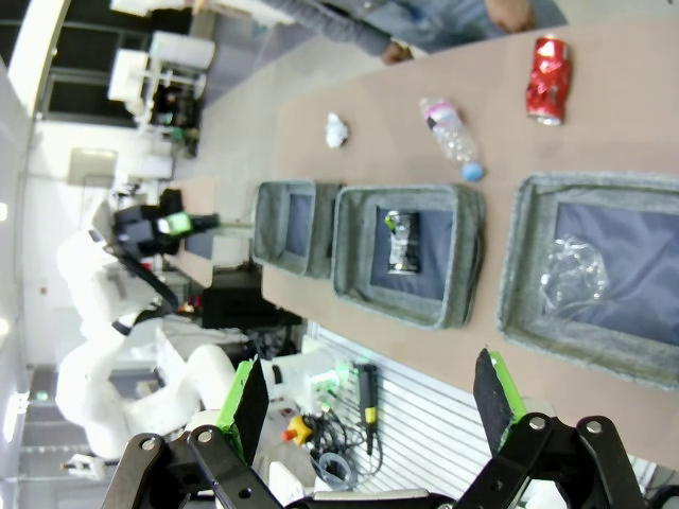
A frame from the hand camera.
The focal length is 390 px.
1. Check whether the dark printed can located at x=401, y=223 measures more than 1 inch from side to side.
Yes
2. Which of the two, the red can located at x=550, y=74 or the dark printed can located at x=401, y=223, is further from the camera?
The dark printed can
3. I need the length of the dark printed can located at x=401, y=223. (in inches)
4.3 inches
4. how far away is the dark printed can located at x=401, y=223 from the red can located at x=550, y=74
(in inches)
14.0 inches
